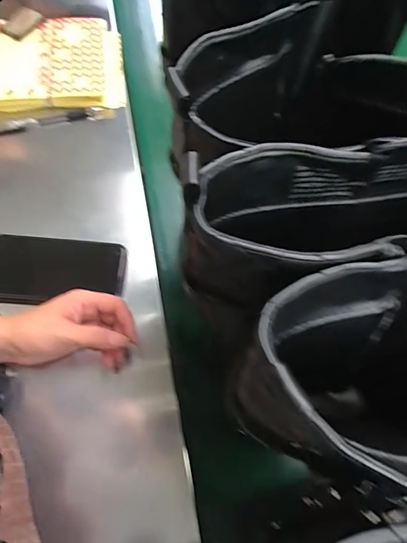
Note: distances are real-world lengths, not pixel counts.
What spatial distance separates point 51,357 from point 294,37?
0.345 meters

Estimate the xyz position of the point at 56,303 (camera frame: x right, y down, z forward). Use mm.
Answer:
(-146, 31, 377)

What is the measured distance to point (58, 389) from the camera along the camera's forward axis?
0.693 metres

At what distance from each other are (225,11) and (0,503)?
0.359 meters

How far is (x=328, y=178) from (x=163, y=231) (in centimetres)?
36.0

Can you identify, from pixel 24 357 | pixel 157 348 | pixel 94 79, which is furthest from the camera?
pixel 157 348

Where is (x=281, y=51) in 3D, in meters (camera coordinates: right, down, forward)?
(0.044, -0.125, 0.210)

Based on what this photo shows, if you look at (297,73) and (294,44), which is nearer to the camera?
(294,44)

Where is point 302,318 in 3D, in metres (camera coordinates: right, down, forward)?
(0.044, 0.021, 0.165)

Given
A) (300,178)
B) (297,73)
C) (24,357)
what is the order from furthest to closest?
1. (24,357)
2. (297,73)
3. (300,178)

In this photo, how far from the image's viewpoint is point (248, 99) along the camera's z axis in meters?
0.240

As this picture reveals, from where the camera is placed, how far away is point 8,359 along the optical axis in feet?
1.247

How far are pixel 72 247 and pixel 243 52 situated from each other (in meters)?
0.330

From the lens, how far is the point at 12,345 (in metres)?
0.360

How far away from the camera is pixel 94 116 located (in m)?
0.537

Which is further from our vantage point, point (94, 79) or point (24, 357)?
point (94, 79)

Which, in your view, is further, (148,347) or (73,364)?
(148,347)

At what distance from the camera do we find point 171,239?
522 millimetres

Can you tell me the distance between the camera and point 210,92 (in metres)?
0.206

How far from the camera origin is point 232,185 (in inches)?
6.73

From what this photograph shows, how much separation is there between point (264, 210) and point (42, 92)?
465 mm

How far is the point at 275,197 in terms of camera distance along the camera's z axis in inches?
7.37
